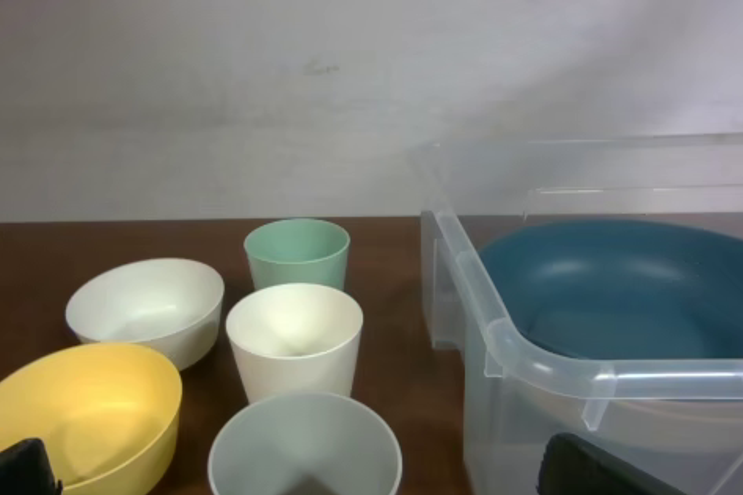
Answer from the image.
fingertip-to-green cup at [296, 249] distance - 321 millimeters
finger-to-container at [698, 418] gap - 164 millimeters
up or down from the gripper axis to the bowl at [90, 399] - down
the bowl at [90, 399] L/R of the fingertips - left
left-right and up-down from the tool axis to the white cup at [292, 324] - left by 7 millimeters and down by 97 millimeters
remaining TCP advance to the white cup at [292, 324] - 215 millimeters
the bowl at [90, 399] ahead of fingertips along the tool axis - 202 millimeters
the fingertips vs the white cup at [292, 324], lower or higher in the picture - lower
